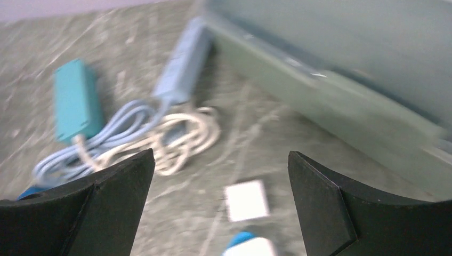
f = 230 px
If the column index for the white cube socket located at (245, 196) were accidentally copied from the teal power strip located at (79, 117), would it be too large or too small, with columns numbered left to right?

too small

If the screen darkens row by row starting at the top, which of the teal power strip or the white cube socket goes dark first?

the teal power strip

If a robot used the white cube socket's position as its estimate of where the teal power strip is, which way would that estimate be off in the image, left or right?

right

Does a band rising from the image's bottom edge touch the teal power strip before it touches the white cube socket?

no

